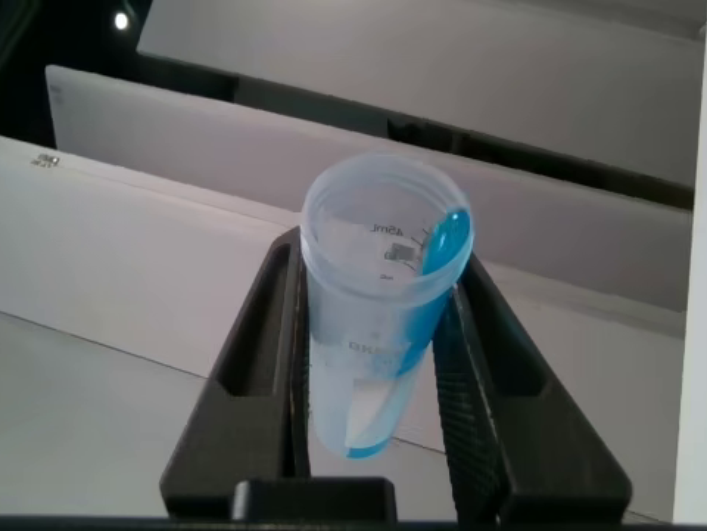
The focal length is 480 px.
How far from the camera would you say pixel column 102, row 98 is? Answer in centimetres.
103.1 centimetres
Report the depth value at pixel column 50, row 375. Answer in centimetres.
104.0 centimetres
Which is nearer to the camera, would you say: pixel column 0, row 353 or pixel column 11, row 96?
pixel column 0, row 353
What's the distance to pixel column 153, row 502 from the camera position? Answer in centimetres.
94.4 centimetres
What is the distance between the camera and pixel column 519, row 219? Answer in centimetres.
99.7 centimetres
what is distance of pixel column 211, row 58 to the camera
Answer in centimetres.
142.5 centimetres
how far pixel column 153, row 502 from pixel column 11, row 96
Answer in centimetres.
199.8 centimetres
